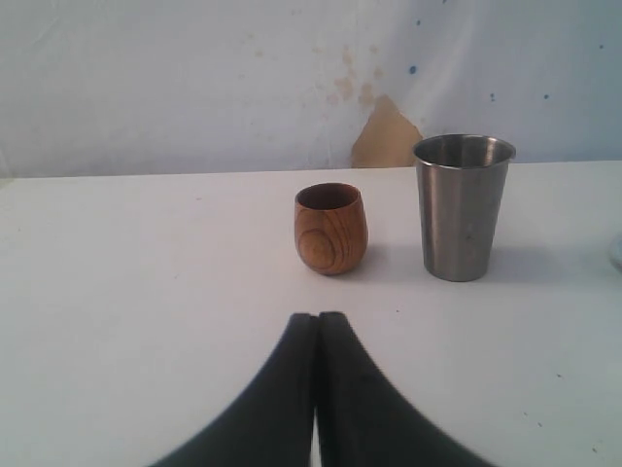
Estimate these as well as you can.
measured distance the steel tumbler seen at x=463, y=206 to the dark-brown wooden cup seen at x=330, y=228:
11.8 centimeters
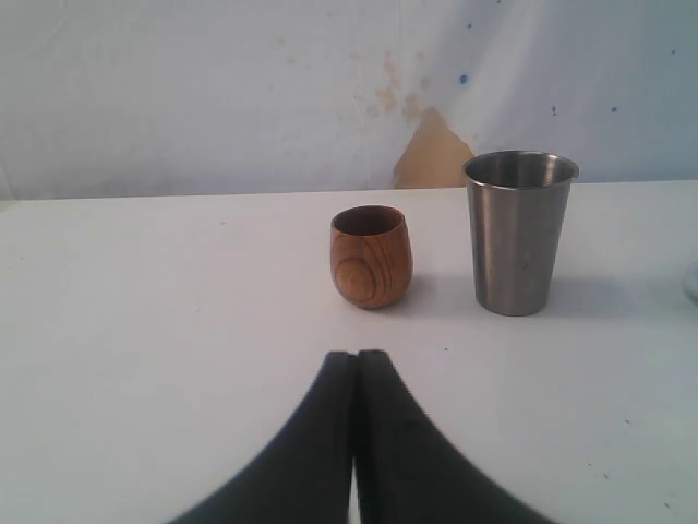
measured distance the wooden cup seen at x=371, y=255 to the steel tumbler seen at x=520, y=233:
11.8 centimeters
